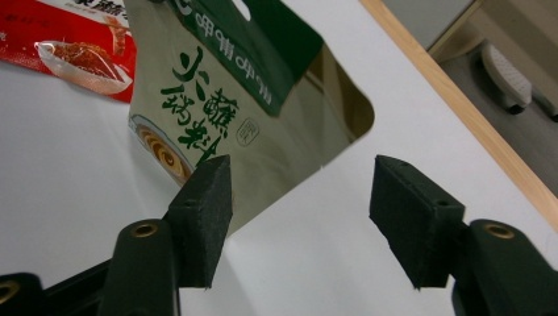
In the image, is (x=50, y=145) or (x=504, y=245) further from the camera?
(x=50, y=145)

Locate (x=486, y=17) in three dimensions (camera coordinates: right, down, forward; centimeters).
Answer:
(83.9, -56.5, 114.6)

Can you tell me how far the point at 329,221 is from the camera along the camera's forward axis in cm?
25.3

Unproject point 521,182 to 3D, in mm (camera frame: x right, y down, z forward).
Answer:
(331, 34, 386)

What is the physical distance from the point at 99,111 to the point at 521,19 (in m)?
1.424

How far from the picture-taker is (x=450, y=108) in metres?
0.415

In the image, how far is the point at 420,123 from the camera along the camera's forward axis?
350 millimetres

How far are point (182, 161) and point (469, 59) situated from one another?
6.459 ft

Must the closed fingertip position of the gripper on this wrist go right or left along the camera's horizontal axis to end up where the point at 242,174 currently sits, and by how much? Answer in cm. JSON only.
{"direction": "left", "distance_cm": 2.8}

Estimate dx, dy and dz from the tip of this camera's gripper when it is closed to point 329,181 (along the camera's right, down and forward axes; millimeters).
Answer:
(40, 16, 160)

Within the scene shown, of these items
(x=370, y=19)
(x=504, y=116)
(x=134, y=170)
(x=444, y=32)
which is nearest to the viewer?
(x=134, y=170)

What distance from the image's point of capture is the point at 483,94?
5.044 feet

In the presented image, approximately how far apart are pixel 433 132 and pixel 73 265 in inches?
14.84

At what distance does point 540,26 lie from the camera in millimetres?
1031

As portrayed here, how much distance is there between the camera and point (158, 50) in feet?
0.482

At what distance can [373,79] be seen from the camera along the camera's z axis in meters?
0.362

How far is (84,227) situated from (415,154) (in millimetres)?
318

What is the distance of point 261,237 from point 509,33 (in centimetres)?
138.4

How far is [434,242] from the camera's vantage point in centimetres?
7.1

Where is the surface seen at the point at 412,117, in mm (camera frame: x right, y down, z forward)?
(164, -49, 350)

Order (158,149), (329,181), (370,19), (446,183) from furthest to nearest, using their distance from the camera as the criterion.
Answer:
(370,19) → (446,183) → (329,181) → (158,149)

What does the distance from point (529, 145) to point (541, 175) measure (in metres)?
0.172

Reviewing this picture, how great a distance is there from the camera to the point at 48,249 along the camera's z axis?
0.184 metres

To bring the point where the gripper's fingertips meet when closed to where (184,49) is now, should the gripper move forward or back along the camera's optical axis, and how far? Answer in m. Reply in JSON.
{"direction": "forward", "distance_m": 0.024}

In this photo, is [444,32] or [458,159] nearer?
[458,159]

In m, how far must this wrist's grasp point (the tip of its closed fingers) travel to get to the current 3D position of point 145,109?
0.122
